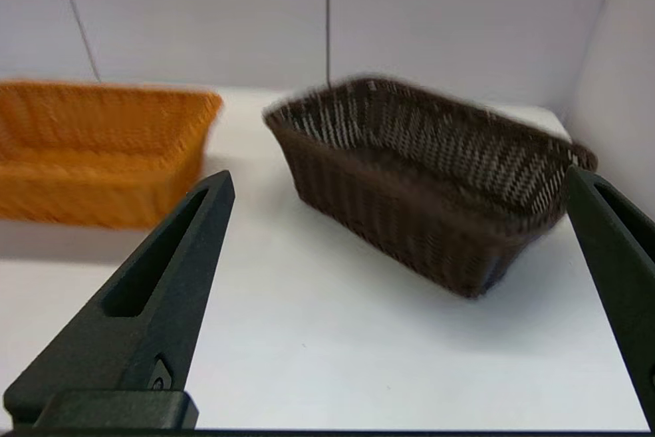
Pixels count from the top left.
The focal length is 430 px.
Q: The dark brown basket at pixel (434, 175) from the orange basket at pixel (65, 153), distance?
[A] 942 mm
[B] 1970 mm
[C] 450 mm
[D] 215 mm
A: C
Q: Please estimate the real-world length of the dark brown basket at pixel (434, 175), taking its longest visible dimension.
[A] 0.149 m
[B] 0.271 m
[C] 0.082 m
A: B
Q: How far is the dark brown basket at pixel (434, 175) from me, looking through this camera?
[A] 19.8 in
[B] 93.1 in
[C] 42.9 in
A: A
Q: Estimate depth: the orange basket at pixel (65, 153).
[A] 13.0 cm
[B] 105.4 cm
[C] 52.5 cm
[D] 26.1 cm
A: C
